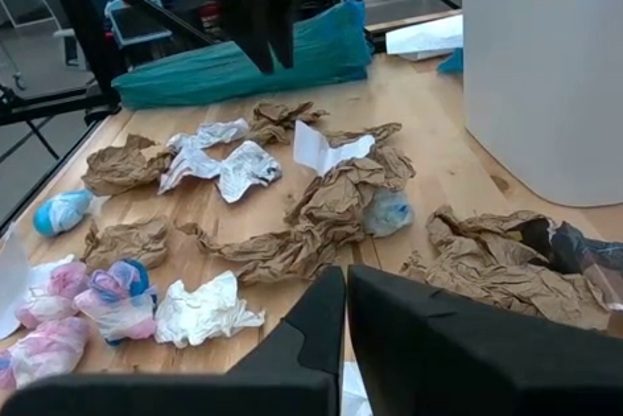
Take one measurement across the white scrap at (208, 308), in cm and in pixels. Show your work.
Physical size: about 6.5 cm
Edge pixels: (156, 319), (245, 301)
Apparent size = sqrt((245 - 156)^2 + (319 - 301)^2) = 91 px
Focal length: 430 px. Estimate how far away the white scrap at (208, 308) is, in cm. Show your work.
Depth = focal length * physical size / apparent size = 430 * 6.5 / 91 = 30.7 cm
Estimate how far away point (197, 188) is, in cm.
45.6
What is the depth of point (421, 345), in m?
0.07
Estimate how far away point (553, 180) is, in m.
0.33
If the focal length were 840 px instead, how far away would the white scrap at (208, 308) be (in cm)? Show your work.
Depth = focal length * physical size / apparent size = 840 * 6.5 / 91 = 60.0 cm
